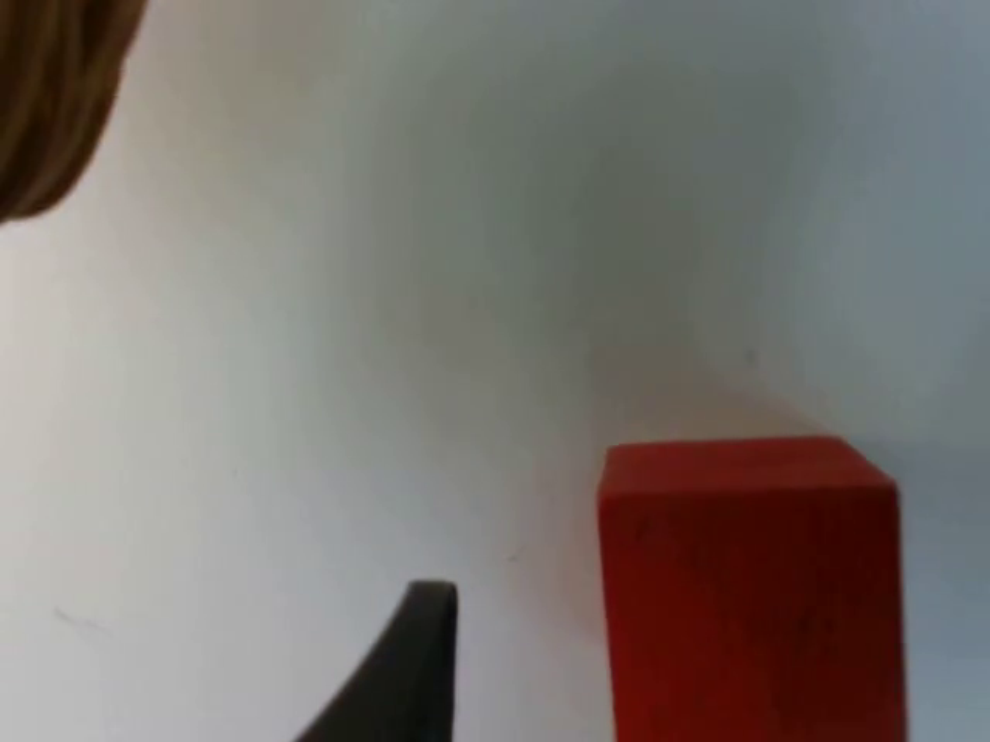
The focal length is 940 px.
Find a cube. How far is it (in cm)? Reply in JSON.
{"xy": [751, 588], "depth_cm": 15.5}
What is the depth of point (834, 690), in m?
0.155
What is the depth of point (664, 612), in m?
0.158
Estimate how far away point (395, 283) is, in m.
0.211
